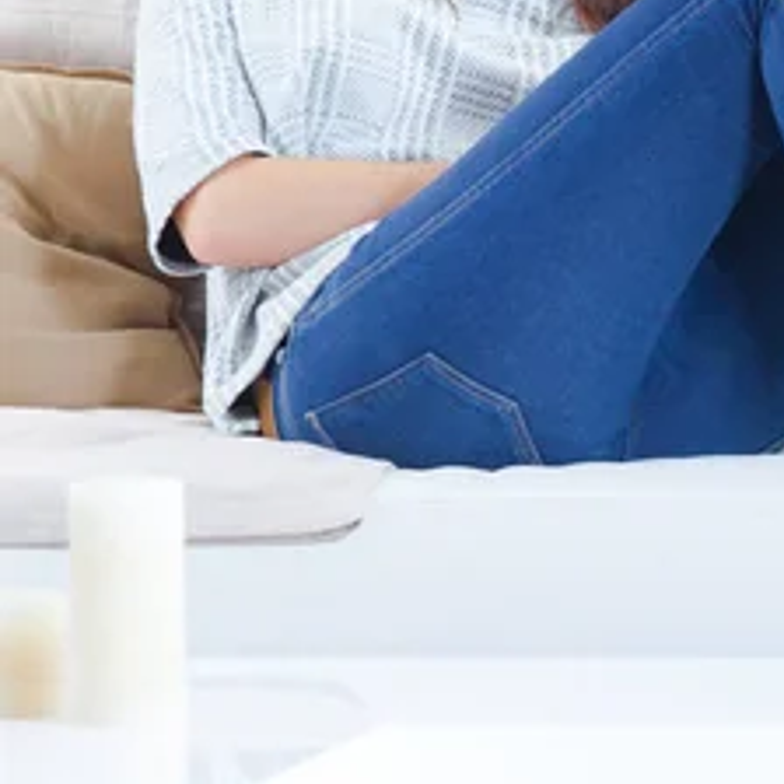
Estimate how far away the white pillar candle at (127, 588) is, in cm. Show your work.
Opposite edges: (129, 477), (129, 728)
Real size ≈ 14.2 cm
Apparent size = 728 - 477 = 251 px
Focal length ≈ 4910 px
Distance = focal length · real size / apparent size = 4910 · 14.2 / 251 = 277.8 cm
